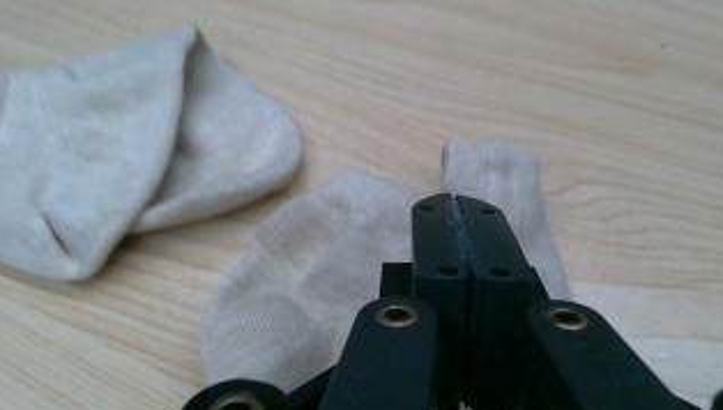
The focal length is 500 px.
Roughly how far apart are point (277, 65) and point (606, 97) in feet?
0.435

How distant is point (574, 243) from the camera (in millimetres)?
154

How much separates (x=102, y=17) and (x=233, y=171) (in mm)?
116

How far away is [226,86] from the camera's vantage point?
0.188m

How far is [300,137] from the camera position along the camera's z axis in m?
0.177

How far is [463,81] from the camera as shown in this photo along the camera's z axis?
7.85 inches

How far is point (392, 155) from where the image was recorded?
0.581ft

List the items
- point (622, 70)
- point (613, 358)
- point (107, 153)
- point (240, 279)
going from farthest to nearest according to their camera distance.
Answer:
point (622, 70)
point (107, 153)
point (240, 279)
point (613, 358)

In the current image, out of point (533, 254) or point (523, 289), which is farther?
point (533, 254)

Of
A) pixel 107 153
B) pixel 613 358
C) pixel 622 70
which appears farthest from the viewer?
pixel 622 70

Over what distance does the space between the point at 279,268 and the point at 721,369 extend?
4.97 inches

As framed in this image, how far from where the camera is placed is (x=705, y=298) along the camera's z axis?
0.141 meters

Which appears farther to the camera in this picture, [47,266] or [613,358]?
[47,266]

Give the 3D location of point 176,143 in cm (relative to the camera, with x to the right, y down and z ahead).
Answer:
(-5.7, -1.9, 16.2)

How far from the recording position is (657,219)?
0.520ft

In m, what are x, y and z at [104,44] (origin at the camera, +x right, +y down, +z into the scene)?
(-0.103, -0.065, 0.215)

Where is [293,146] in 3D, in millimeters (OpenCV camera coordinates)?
(-22, -20, 174)

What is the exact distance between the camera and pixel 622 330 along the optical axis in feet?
0.447

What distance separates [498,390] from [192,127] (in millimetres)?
130

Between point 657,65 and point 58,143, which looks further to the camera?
point 657,65

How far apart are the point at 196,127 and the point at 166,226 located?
35 millimetres

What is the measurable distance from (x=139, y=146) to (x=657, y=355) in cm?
16.3

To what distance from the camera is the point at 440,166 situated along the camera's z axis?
17.4 centimetres
